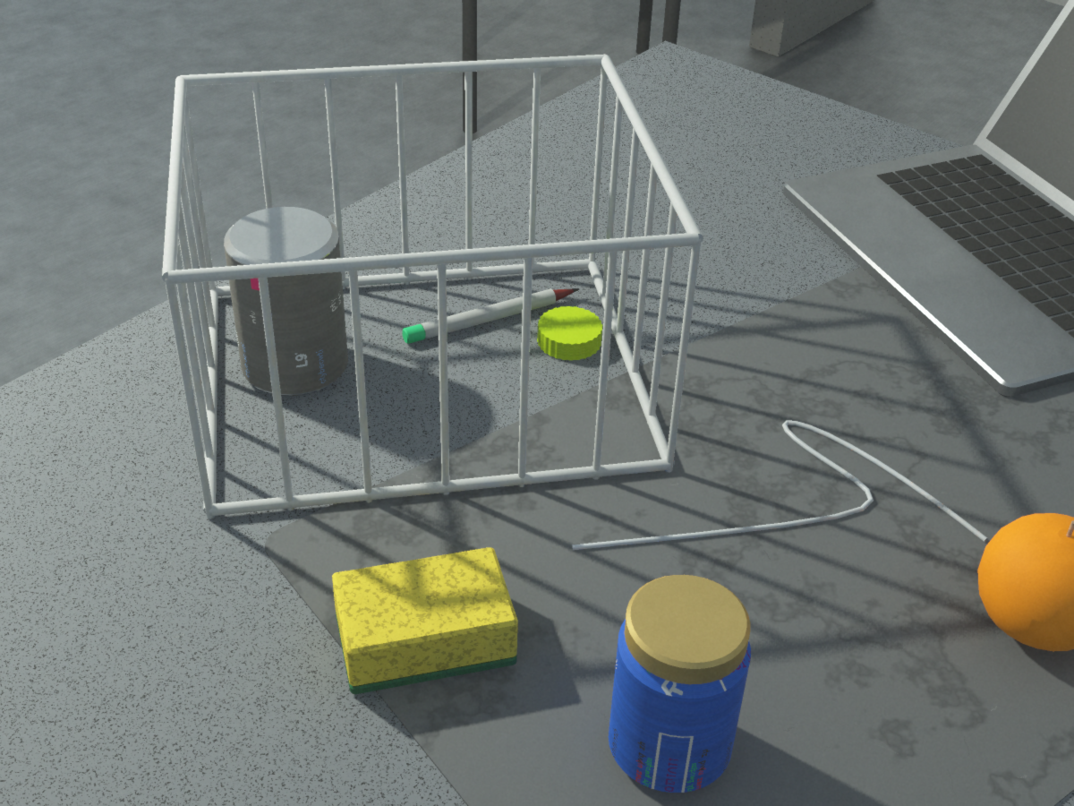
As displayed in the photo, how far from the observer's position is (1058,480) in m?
0.859

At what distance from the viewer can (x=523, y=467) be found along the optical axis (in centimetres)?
82.9

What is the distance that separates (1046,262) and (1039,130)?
16.4 centimetres

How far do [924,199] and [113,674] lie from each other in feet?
2.473

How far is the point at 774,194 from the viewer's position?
114.0 cm

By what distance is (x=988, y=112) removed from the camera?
274.7 cm

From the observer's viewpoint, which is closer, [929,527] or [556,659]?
[556,659]

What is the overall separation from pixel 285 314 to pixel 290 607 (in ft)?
0.663

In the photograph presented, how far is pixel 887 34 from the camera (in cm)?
304.4

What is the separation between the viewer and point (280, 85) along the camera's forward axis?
2.748m

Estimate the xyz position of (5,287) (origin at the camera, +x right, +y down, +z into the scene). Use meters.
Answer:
(-0.864, -0.187, 2.147)

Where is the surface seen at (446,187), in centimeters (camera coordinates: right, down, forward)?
(-7.8, -18.5, 113.3)

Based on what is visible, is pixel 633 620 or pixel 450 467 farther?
pixel 450 467

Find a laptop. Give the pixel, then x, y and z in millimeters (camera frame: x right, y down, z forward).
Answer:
(977, 227), at (360, -143, 1079)

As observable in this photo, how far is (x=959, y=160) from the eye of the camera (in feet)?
3.829

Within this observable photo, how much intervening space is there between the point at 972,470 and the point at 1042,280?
23.4 centimetres

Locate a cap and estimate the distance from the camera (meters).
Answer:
[569, 333], 0.945 meters

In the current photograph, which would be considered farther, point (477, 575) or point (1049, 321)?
point (1049, 321)

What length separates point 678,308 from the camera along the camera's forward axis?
3.286 feet
